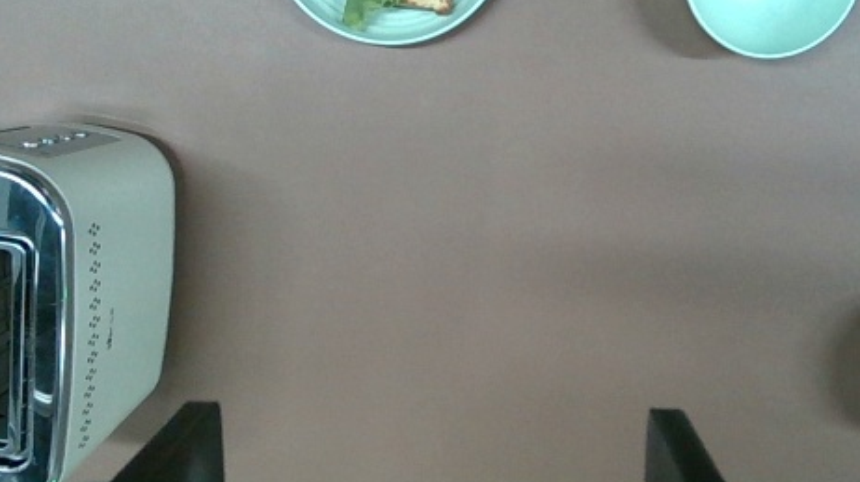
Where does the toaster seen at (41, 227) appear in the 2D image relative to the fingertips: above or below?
Above.
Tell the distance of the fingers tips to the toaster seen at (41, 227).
Approximately 39.6 centimetres.
